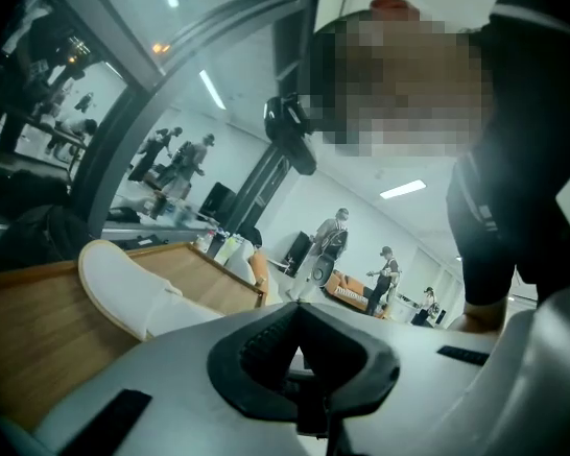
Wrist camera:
point <371, 217> → point <406, 240> length (metres): 1.44
depth to point <406, 240> (metres): 4.01
distance from camera to point <419, 216> (metres): 3.15
sensor-to-point <400, 260> distance (metres): 3.98
nearest to cam (point <184, 232>|point <371, 217>): point <184, 232>
